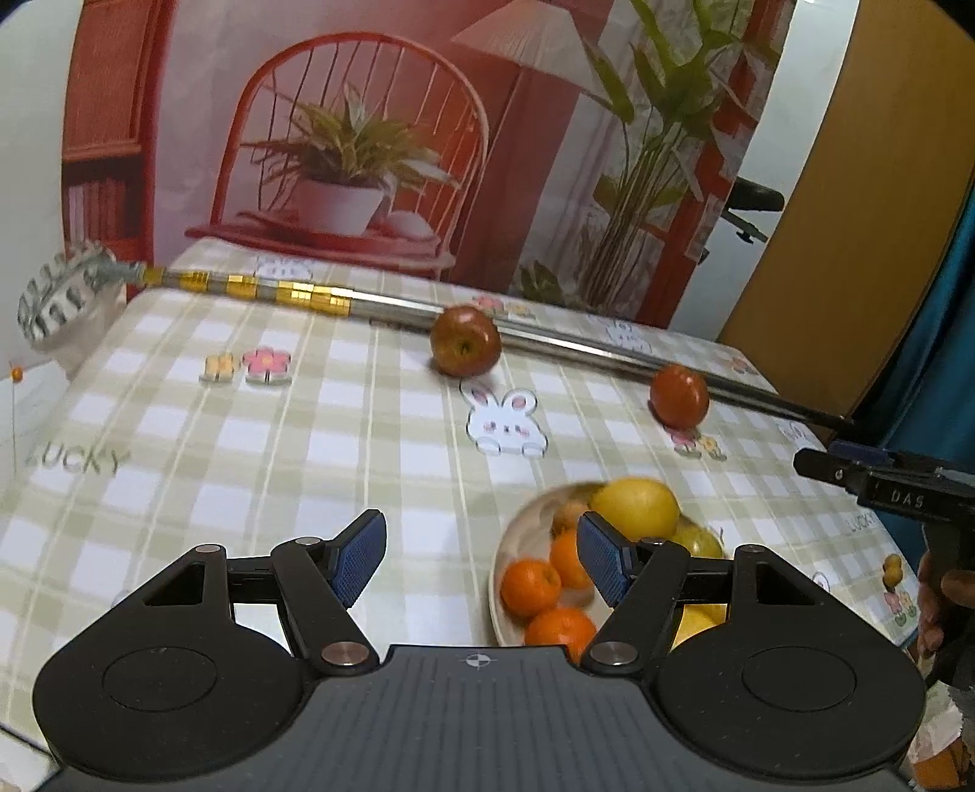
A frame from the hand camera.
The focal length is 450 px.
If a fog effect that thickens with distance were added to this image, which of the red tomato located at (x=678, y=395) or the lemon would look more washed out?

the red tomato

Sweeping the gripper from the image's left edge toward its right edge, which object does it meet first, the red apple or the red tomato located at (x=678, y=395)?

the red apple

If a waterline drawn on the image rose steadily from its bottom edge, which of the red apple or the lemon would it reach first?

the lemon

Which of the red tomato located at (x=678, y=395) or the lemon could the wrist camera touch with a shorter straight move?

the lemon

